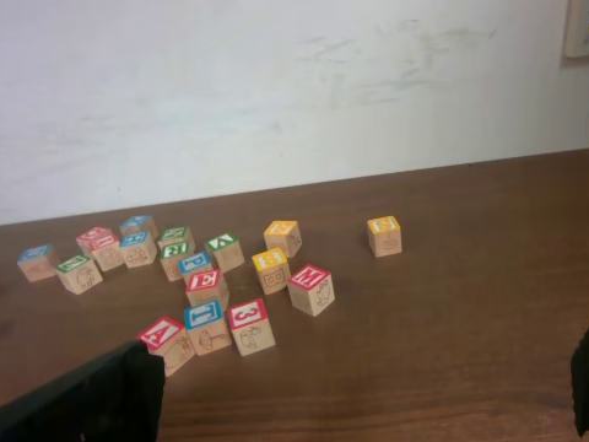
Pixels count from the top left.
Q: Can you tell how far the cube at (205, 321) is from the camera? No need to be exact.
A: Estimated at 33 cm.
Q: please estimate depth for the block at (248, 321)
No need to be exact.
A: 33 cm from the camera.
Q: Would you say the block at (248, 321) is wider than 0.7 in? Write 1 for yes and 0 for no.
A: 1
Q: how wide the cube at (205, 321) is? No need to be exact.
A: Approximately 3 cm.
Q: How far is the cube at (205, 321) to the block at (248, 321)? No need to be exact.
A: 4 cm
